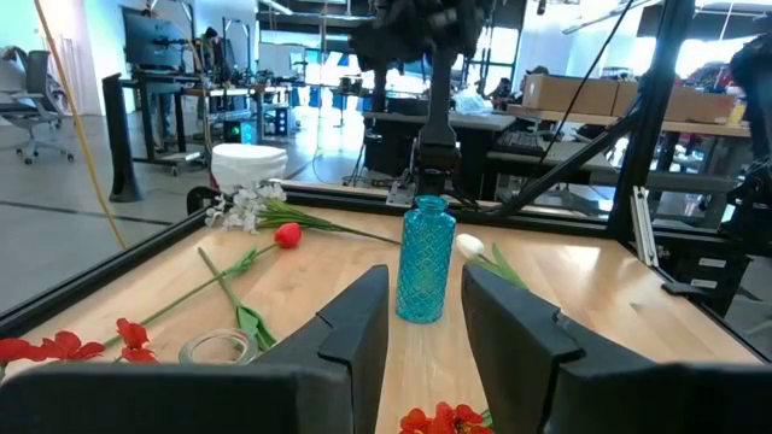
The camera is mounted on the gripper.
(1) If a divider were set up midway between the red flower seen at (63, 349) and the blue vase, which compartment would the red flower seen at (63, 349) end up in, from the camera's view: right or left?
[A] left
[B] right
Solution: A
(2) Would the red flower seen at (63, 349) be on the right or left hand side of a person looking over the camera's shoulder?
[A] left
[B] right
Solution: A
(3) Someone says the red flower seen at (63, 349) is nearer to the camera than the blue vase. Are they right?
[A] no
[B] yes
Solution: B
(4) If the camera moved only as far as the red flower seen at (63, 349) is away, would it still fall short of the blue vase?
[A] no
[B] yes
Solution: B
